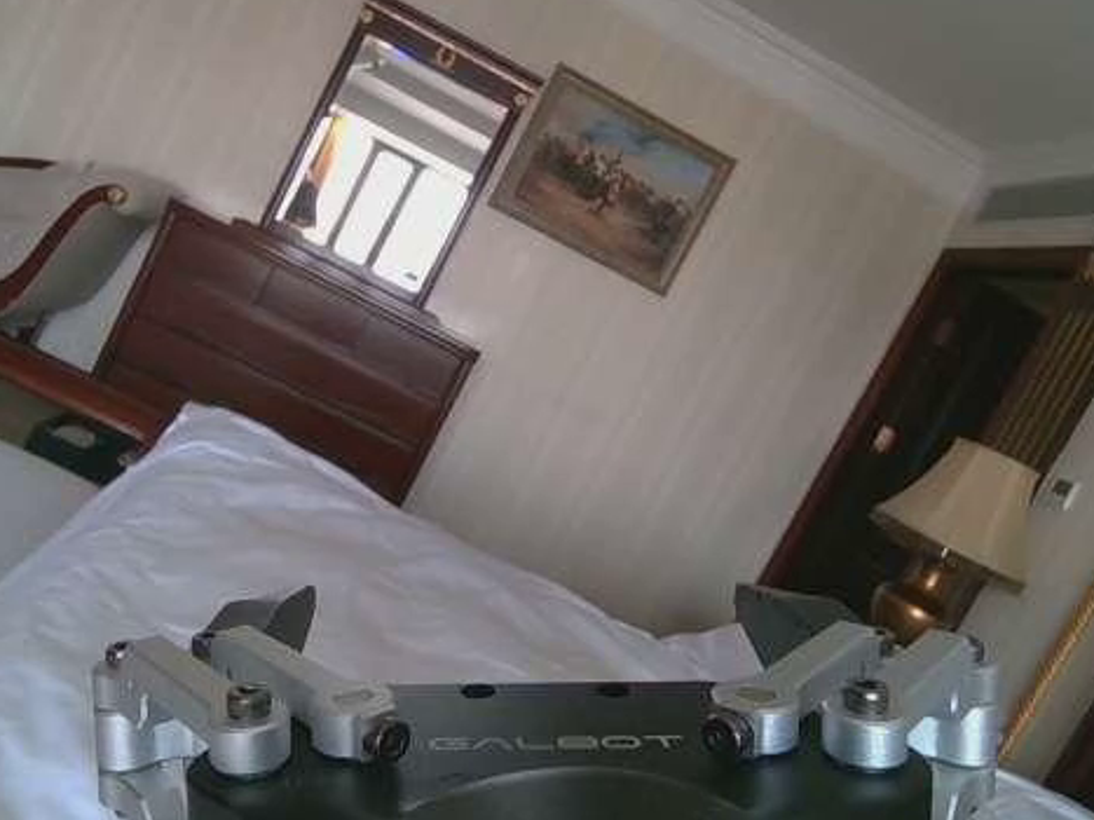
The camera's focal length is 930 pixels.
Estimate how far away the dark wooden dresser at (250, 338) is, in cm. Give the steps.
Real size ≈ 108.5 cm
Edge pixels: (136, 282), (436, 431)
Apparent size = √((436 − 136)² + (431 − 282)²) = 335 px
Depth = focal length × real size / apparent size = 930 × 108.5 / 335 = 301.2 cm
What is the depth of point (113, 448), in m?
2.787
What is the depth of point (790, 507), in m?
3.703
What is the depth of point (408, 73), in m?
3.305
